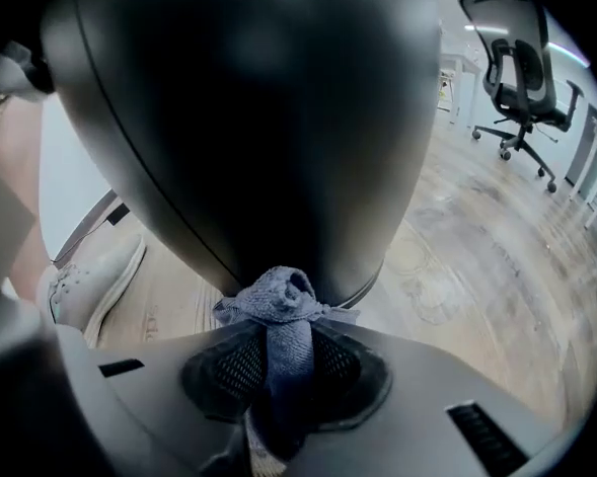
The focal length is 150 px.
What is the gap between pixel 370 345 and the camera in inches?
2.38

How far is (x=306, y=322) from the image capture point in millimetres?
88

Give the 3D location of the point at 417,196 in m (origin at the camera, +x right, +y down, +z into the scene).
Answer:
(0.208, -0.073, 0.230)

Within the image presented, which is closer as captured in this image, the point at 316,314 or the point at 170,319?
the point at 316,314

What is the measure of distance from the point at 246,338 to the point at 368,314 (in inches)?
4.26

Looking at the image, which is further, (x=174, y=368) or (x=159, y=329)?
(x=159, y=329)

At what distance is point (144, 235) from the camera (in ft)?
0.89

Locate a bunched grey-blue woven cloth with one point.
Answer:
[276, 301]

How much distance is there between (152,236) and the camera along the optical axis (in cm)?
26.1

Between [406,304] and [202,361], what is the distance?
16.4cm

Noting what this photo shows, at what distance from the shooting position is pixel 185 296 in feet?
0.53

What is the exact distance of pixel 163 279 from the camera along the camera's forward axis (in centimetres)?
18.1

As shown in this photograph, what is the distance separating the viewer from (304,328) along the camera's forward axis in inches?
3.37

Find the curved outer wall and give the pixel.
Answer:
(260, 116)

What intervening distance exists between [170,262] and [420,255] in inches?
14.02

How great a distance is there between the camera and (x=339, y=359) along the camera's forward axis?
0.215 ft

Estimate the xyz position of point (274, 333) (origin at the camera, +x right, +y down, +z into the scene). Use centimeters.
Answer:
(-1.5, 5.9, 8.5)

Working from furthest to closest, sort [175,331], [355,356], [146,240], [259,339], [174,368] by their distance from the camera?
1. [146,240]
2. [175,331]
3. [259,339]
4. [355,356]
5. [174,368]

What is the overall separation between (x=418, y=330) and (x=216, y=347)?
0.517ft
